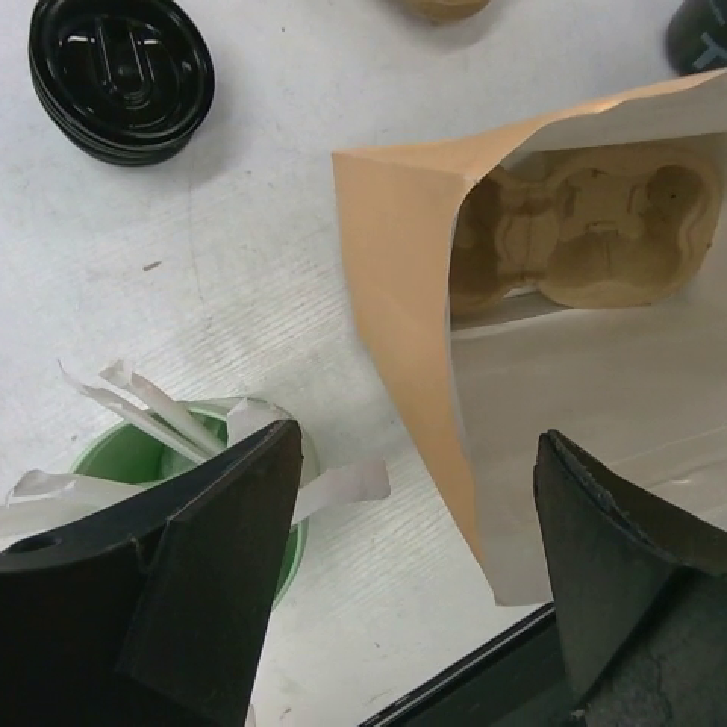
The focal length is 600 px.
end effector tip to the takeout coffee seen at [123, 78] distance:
31.1 centimetres
